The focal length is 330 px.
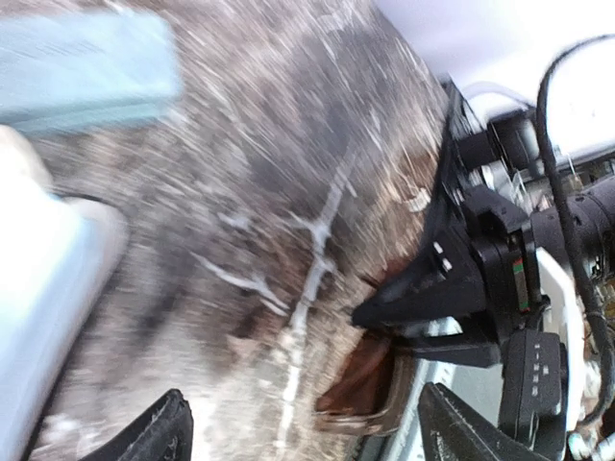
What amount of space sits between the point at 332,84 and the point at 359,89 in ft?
0.142

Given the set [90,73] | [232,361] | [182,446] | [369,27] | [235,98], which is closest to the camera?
[182,446]

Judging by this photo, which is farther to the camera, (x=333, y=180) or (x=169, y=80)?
(x=333, y=180)

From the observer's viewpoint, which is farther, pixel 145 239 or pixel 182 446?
pixel 145 239

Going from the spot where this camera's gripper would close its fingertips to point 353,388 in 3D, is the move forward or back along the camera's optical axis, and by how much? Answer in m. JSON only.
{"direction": "forward", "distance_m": 0.048}

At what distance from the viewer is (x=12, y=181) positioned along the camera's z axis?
0.117 metres

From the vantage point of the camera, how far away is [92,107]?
0.449 ft

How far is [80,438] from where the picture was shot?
0.122 m

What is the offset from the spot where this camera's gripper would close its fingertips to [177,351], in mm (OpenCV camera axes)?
(-71, 13, 76)

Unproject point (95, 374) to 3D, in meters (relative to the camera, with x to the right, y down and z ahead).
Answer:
(-0.106, 0.074, 0.138)

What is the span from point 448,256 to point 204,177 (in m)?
0.154

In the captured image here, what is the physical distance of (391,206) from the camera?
0.318 metres

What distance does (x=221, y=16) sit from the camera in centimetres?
24.0

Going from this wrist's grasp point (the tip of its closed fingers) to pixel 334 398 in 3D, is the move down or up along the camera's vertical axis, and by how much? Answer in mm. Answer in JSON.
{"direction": "down", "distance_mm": 21}

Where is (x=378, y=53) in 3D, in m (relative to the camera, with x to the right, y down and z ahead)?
(0.105, -0.238, 0.388)

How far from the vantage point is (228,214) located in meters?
0.208

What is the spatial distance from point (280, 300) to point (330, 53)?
0.864ft

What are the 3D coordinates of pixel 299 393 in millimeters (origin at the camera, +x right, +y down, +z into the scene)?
(0, 111, 209)

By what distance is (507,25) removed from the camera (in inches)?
16.41

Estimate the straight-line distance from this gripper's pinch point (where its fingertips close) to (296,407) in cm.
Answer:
13.1

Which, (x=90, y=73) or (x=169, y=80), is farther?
(x=169, y=80)

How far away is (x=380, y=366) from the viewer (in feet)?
0.500

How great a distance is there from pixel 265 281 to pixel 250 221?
0.135 ft

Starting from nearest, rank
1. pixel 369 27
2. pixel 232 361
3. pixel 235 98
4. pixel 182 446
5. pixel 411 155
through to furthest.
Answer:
1. pixel 182 446
2. pixel 232 361
3. pixel 235 98
4. pixel 411 155
5. pixel 369 27

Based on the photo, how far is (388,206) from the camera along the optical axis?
315 mm

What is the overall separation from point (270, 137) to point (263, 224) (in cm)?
6.9

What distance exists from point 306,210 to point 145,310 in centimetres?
13.6
